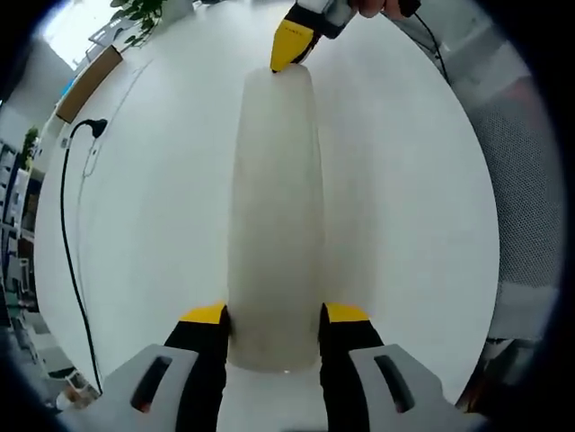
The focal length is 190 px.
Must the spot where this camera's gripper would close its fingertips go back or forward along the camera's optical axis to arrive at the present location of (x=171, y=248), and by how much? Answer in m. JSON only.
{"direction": "forward", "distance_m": 0.019}

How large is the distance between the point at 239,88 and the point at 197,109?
0.052 meters

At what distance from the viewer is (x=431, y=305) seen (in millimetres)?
114

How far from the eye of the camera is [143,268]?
0.466 feet

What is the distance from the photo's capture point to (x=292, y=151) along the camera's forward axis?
0.354ft

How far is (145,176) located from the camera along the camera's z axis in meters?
0.160

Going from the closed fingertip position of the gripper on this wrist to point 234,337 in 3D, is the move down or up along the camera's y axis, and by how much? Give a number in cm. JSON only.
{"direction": "down", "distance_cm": 1.9}

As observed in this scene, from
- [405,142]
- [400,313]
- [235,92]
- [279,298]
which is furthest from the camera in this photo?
[235,92]

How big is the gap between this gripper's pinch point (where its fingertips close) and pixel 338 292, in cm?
4.4

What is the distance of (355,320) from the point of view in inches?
3.33

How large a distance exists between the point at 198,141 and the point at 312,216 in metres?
0.134

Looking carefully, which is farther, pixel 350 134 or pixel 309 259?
pixel 350 134

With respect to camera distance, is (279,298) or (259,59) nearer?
(279,298)

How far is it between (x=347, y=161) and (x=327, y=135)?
2.9 centimetres

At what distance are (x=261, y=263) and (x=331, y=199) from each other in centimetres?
7.3

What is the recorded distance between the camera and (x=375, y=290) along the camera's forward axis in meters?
0.123

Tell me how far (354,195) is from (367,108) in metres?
0.098

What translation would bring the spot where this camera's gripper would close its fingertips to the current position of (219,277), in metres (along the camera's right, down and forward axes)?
(-0.045, -0.005, 0.011)

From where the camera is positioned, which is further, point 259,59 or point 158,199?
point 259,59

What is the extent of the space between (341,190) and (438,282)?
0.123 metres

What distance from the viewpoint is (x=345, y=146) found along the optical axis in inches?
5.76

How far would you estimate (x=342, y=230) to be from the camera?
13.4cm

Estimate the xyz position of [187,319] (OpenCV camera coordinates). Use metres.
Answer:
(-0.050, 0.054, 0.081)

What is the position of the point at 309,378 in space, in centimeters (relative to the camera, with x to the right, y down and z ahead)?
(2.3, 13.1, 11.3)

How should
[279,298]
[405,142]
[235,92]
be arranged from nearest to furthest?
[279,298]
[405,142]
[235,92]

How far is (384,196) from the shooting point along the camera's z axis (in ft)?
0.446

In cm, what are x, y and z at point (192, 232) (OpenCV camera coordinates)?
(-7.3, 1.2, 14.4)
